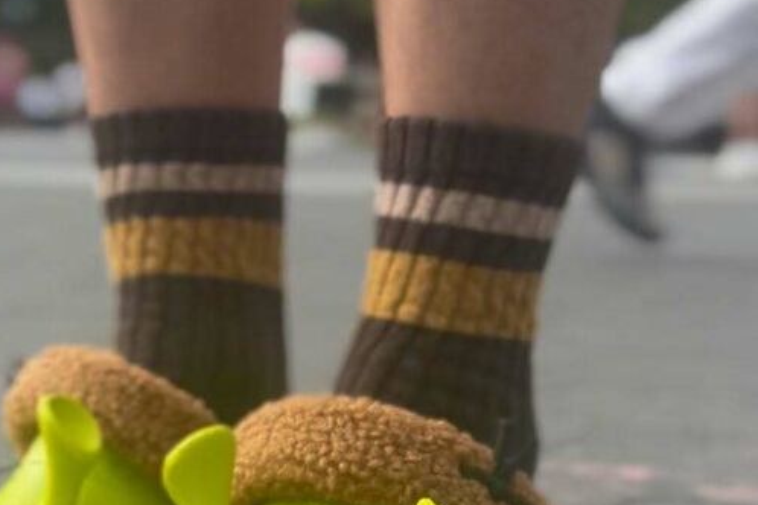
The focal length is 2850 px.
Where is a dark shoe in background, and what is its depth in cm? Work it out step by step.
Position in the image: (618, 172)
Endpoints: (595, 101), (646, 242)
Size in pixels = √((646 − 595)² + (242 − 101)²) = 150 px
Real size ≈ 15.3 cm
Distance from the camera = focal length × real size / size in pixels = 2850 × 15.3 / 150 = 290.7 cm
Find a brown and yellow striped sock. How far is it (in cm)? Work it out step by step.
Position in the image: (461, 274)
Endpoints: (446, 419), (472, 127)
Size in pixels = √((472 − 446)² + (419 − 127)²) = 293 px
Real size ≈ 10.2 cm
Distance from the camera = focal length × real size / size in pixels = 2850 × 10.2 / 293 = 99.2 cm
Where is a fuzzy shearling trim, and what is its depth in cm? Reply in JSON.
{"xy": [401, 479], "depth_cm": 95.8}
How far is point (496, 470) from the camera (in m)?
0.99
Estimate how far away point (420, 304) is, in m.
0.99
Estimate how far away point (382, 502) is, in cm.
96.0
